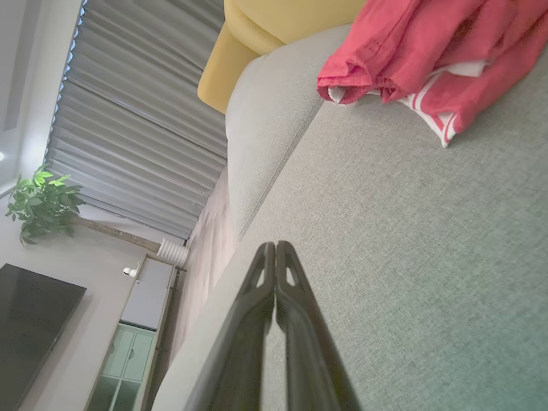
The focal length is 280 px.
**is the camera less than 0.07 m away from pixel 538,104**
No

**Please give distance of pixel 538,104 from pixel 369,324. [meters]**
0.14 m

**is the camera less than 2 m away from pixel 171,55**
No

